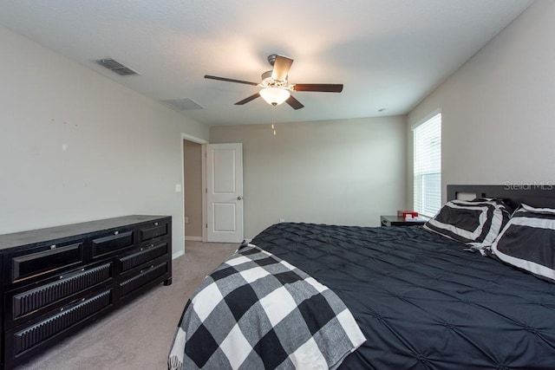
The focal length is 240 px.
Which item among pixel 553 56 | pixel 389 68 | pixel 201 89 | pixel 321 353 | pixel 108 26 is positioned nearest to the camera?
pixel 321 353

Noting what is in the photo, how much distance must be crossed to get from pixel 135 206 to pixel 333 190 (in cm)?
333

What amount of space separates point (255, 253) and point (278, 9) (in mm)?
1752

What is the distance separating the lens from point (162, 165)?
12.2 feet

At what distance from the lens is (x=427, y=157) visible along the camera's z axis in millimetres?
3621

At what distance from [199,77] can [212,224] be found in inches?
119

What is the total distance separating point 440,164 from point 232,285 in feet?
10.4

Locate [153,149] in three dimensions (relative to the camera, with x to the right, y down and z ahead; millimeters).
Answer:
(-1837, -525, 3520)

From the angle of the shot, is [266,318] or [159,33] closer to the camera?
[266,318]

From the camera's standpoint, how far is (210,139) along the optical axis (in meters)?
5.15

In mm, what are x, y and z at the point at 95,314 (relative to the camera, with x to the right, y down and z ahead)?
(-1555, 1114, 2041)

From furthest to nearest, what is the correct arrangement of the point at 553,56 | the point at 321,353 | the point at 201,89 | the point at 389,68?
the point at 201,89
the point at 389,68
the point at 553,56
the point at 321,353

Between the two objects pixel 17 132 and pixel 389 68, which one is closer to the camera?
pixel 17 132

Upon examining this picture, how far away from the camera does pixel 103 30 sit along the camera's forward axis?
1976 mm

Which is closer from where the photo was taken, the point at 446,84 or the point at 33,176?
the point at 33,176

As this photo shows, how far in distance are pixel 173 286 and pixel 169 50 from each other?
8.55 ft

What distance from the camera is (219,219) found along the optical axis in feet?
16.2

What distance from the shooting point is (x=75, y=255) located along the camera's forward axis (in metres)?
1.89

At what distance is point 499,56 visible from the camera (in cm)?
204

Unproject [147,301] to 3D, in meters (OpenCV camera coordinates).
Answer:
(-1.38, 1.24, 2.54)

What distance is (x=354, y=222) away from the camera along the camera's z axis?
4.58 m

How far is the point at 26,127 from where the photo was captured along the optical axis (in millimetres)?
2035

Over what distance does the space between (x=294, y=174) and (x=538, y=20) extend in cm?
359
